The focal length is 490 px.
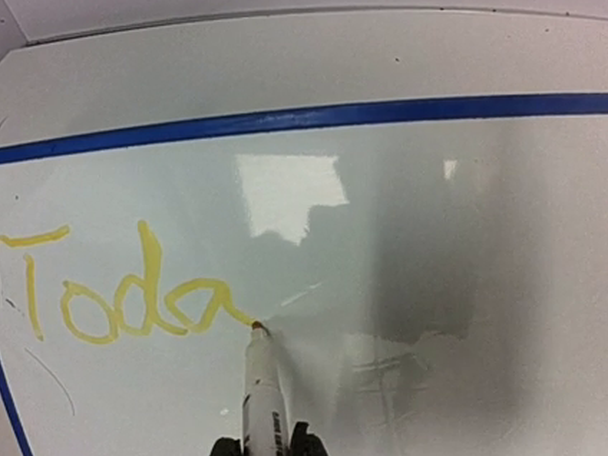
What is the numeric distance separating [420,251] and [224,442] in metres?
0.075

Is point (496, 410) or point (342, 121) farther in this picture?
point (496, 410)

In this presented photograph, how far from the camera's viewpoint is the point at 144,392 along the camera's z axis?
16.4cm

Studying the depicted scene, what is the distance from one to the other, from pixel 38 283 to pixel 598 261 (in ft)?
0.599

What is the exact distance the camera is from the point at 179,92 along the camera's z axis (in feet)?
1.637

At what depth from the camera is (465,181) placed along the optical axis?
127mm

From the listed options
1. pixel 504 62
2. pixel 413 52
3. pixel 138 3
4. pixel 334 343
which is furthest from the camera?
pixel 138 3

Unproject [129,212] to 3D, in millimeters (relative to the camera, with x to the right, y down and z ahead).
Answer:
(-52, -4, 143)

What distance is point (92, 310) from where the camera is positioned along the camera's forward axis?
0.156 meters

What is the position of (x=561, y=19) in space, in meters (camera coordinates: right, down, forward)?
(0.286, -0.224, 0.460)

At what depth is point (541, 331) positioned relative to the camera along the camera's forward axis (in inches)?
5.41

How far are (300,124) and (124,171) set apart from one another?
0.054m

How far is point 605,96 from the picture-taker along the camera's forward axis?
11.3cm

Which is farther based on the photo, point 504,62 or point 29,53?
point 29,53

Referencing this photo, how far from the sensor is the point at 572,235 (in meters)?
0.127

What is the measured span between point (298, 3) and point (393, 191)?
0.547 m

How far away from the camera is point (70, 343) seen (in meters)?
0.162

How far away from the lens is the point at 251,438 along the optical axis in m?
0.090

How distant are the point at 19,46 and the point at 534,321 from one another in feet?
3.034

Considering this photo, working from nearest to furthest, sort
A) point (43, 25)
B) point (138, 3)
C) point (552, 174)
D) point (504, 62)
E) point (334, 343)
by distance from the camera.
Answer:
point (552, 174) < point (334, 343) < point (504, 62) < point (138, 3) < point (43, 25)

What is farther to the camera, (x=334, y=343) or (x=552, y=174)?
(x=334, y=343)

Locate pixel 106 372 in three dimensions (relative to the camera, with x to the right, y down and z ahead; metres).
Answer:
(-0.070, 0.053, 0.163)

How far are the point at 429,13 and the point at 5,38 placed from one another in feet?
2.340
